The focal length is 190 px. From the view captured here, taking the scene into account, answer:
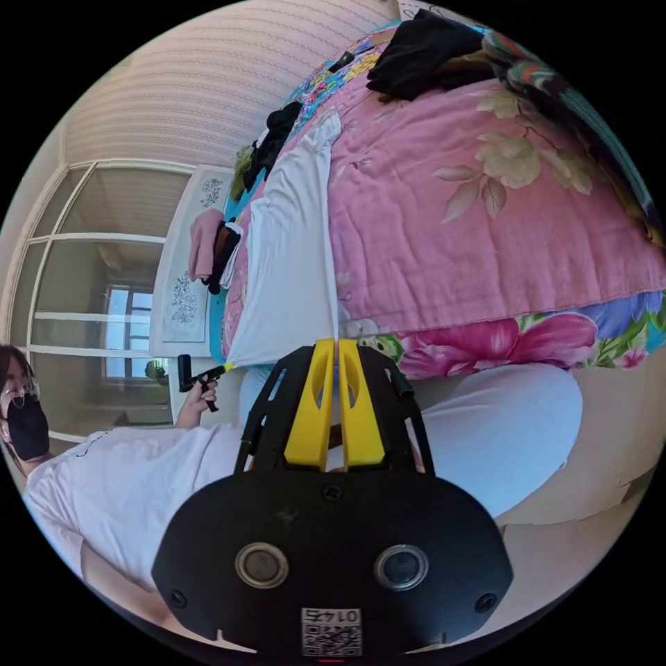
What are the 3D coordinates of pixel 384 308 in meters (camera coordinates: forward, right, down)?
(0.202, 0.058, -0.034)

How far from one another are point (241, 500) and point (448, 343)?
192 mm

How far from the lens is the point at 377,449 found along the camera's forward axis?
0.060 metres

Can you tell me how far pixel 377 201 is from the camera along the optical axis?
0.644ft

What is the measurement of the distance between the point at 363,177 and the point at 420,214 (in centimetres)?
12.3

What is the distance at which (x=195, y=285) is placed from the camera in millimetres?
1091

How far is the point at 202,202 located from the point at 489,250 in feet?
5.833

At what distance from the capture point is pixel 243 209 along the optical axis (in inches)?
29.89

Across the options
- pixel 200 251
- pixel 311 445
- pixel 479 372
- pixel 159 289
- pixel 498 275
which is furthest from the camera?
pixel 159 289

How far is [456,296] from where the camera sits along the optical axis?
0.144m

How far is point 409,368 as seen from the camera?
23.0 centimetres

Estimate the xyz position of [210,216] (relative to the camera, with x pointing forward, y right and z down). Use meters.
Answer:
(0.581, -0.466, -0.479)

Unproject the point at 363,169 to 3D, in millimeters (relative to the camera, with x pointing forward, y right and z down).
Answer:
(211, 46, -241)

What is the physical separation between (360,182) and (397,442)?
0.979ft

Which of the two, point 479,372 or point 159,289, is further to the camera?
point 159,289

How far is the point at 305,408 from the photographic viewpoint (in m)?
0.075

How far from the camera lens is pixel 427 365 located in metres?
0.204

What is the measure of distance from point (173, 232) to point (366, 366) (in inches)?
65.03

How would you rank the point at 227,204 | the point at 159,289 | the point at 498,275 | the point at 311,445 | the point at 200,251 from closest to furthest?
the point at 311,445, the point at 498,275, the point at 200,251, the point at 159,289, the point at 227,204

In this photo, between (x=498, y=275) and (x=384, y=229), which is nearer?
(x=498, y=275)

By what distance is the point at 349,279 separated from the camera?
235 mm

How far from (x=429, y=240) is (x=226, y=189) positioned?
5.930 ft

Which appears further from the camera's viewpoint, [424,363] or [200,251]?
[200,251]
